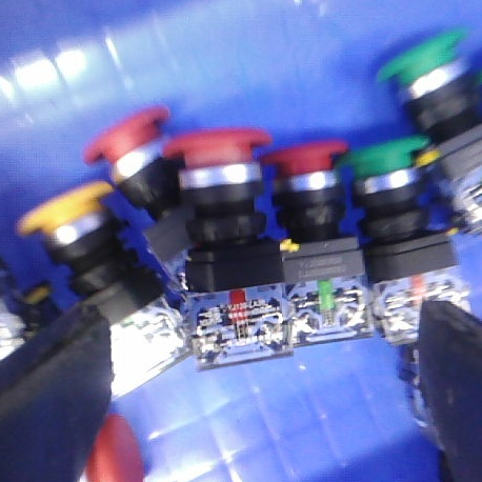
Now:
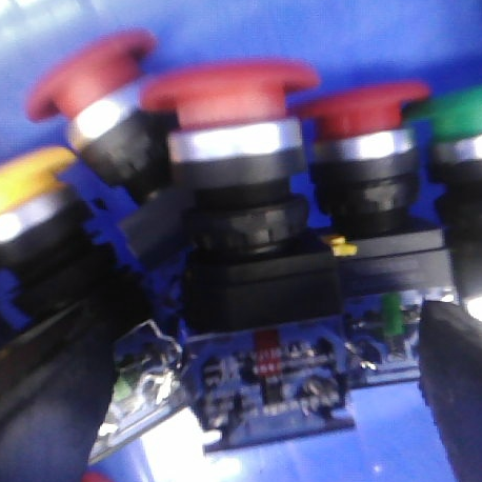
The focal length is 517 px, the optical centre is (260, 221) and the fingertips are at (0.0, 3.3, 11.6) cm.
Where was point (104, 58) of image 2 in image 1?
[137, 124]
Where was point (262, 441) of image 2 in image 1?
[234, 363]
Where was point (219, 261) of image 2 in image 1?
[207, 249]
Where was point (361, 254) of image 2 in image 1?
[303, 252]
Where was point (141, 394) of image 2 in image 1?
[155, 348]
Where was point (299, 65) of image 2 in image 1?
[258, 130]
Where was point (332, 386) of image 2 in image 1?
[278, 329]
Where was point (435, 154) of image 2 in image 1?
[355, 187]
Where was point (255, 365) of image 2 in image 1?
[230, 313]
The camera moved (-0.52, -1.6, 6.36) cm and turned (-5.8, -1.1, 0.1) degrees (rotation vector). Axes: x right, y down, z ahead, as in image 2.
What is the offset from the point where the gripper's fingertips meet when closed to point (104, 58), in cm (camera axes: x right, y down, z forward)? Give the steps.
Match in image 1: (137, 124)
Lens distortion: small
With the camera's turn undone = (137, 124) rotated by (5.8, 1.1, -0.1) degrees = (144, 69)
Disparity in x = 144 - 104 = 40 px
Pixels from centre = 144 - 260 = -116 px
Depth = (focal length * move right - pixels from centre * move ahead) / disparity = (517 * (-0.52) - (-116) * 6.36) / 40 = (-268.84 - (-737.76)) / 40 = 468.92 / 40 = 11.7 cm
Right of the camera = (x - centre x) * depth / focal length = (104 - 260) * 11.7 / 517 = -3.5 cm
Down from the camera = (y - centre y) * depth / focal length = (58 - 221) * 11.7 / 517 = -3.7 cm
Offset = (right, down, depth) - fingertips = (-3.5, -3.7, 11.7) - (0.0, 3.3, 11.6) = (-3.5, -7.0, 0.1) cm
Would closing now pinch that exact spot? no
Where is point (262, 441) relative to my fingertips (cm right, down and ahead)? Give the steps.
Match in image 1: (234, 363)
Lens distortion: small
With the camera's turn undone = (234, 363) rotated by (5.8, 1.1, -0.1) degrees = (245, 308)
Disparity in y = 308 - 441 = -133 px
Pixels from centre = 308 - 221 = 87 px
Depth = (focal length * move down - pixels from centre * move ahead) / disparity = (517 * (-1.6) - 87 * 6.36) / (-133) = (-827.2 - 553.32) / (-133) = -1380.52 / (-133) = 10.4 cm
Right of the camera = (x - centre x) * depth / focal length = (262 - 260) * 10.4 / 517 = 0.0 cm
Down from the camera = (y - centre y) * depth / focal length = (441 - 221) * 10.4 / 517 = 4.4 cm
Offset = (right, down, depth) - fingertips = (0.0, 4.4, 10.4) - (0.0, 3.3, 11.6) = (0.0, 1.1, -1.2) cm
Would closing now pinch that exact spot? yes
